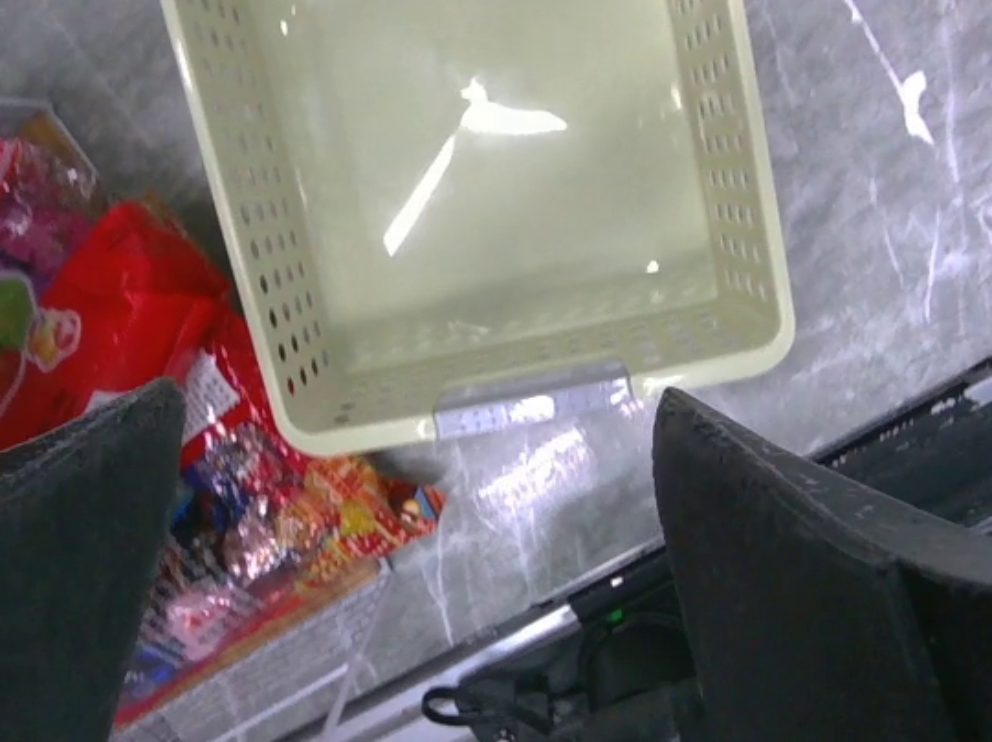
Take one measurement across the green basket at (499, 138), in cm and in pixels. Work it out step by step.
Real size ≈ 20.9 cm
Edge pixels: (208, 163), (753, 66)
Apparent size = √((753 − 208)² + (163 − 66)²) = 554 px
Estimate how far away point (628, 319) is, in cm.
37.8
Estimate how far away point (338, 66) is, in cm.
37.9
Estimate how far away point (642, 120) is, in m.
0.368
